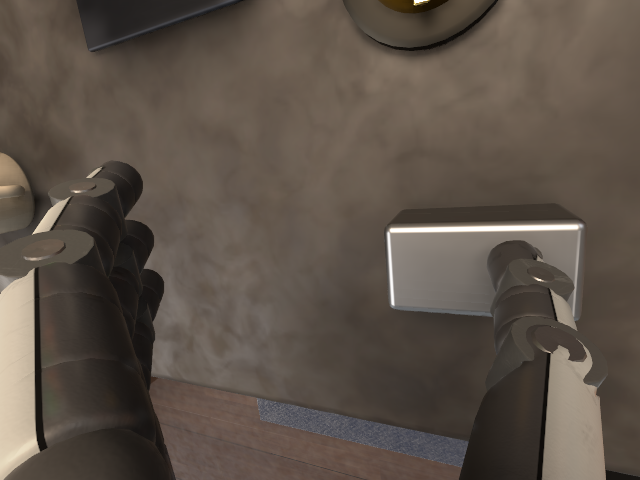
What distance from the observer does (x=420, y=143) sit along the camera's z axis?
0.688ft

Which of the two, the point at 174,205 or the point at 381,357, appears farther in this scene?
the point at 174,205

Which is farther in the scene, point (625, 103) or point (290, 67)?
point (290, 67)

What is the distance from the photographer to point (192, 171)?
28.2 centimetres

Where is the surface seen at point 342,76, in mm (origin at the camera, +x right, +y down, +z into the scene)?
(14, -103, 217)

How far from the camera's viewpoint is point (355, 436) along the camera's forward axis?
1.44 m

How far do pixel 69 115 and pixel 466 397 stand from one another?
16.26 inches

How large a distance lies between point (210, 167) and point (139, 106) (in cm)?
8.3

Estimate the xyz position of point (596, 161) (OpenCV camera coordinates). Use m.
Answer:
(0.144, -0.041, 0.179)

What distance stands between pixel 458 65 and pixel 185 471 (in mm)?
2487

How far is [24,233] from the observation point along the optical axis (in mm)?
398

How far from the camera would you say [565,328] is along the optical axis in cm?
9.0

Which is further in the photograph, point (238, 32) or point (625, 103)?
point (238, 32)

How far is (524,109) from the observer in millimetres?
185

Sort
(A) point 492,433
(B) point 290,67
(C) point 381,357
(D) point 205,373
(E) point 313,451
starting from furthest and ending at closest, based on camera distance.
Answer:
(E) point 313,451, (D) point 205,373, (C) point 381,357, (B) point 290,67, (A) point 492,433

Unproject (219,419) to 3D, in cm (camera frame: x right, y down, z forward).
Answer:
(-52.0, 92.8, 177.6)

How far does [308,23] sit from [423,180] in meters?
0.12

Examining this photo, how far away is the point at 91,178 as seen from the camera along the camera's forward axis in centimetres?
10.2

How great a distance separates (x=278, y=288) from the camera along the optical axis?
27.8cm

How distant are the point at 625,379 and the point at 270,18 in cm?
31.0

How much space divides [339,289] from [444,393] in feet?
0.34

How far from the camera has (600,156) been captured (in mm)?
178

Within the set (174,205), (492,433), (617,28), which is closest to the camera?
(492,433)
